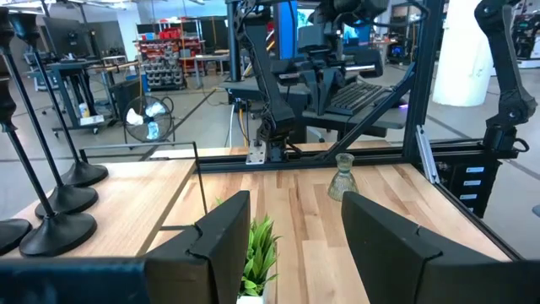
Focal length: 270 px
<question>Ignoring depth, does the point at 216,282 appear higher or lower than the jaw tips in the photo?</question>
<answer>Lower.</answer>
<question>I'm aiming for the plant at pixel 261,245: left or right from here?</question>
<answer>Left.</answer>
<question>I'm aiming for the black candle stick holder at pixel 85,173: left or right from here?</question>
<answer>Left.</answer>
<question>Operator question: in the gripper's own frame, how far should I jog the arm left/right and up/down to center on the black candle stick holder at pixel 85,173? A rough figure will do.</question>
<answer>Left by 294 mm; down by 112 mm.</answer>
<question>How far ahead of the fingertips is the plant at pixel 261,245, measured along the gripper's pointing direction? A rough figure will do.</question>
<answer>Around 177 mm.</answer>
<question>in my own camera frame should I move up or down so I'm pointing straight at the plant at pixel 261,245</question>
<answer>Down.</answer>
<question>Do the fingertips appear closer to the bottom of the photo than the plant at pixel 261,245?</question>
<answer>No.</answer>
